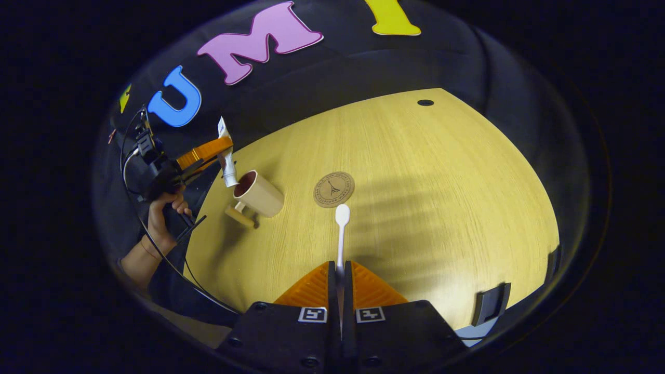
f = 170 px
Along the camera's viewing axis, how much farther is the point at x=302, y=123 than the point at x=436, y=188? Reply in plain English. Approximately 37.0cm.
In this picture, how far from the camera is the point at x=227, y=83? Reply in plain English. The camera is 38.0cm from the point at x=227, y=83.
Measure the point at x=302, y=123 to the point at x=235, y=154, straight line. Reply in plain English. I get 44.5cm.
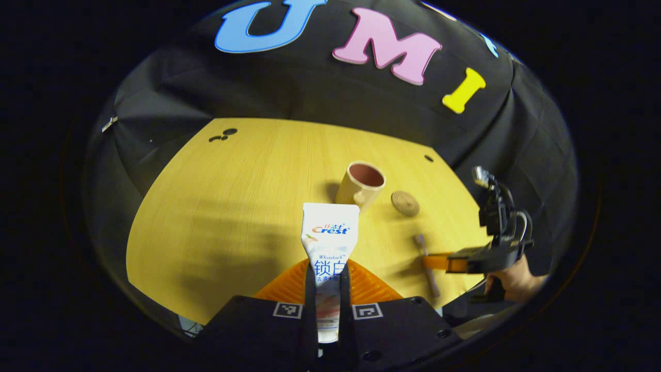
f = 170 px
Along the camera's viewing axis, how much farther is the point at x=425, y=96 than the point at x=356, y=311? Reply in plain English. Approximately 39.4cm.
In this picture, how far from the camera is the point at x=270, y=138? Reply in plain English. The camera is 48.3cm from the point at x=270, y=138.
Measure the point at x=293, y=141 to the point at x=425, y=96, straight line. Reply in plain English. I get 53.3cm.
